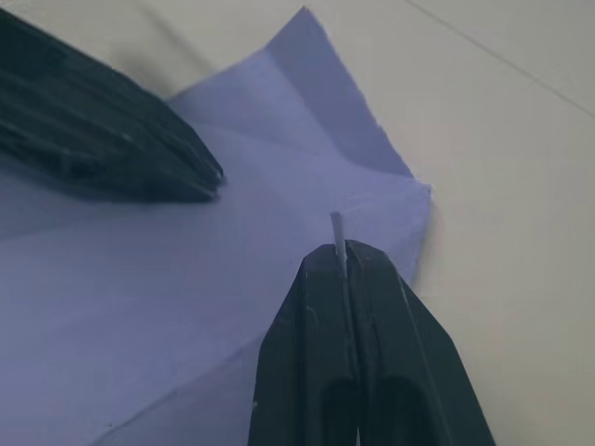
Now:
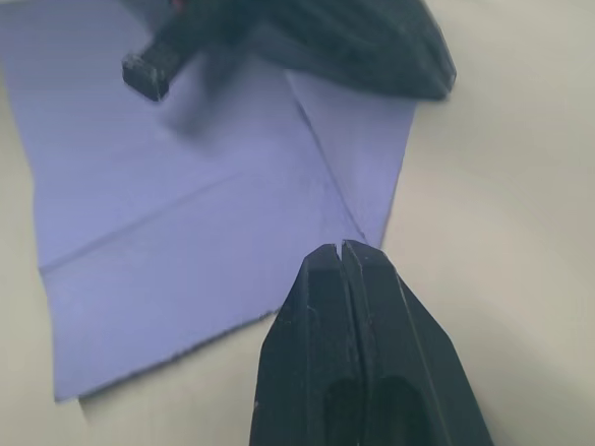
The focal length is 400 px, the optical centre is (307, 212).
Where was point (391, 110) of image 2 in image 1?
hidden
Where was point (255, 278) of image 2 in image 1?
out of view
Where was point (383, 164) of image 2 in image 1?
hidden
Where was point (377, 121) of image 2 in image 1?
hidden
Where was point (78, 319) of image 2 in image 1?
out of view
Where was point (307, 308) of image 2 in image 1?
on the gripper
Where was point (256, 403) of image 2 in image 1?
on the gripper
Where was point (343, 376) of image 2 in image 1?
on the gripper
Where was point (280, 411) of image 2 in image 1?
on the gripper
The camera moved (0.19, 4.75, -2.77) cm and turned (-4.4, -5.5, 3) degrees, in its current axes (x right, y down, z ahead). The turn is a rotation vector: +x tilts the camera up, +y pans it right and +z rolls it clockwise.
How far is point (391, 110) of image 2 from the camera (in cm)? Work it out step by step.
In image 1: hidden, so can't triangulate
Depth by eye ≈ 13.9 cm
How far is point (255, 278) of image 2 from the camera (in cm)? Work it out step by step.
In image 1: out of view, so can't triangulate
Depth by eye ≈ 10.5 cm
